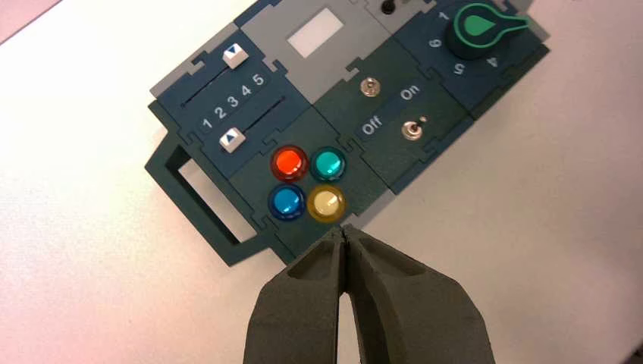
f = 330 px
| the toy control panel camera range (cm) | 29.0 |
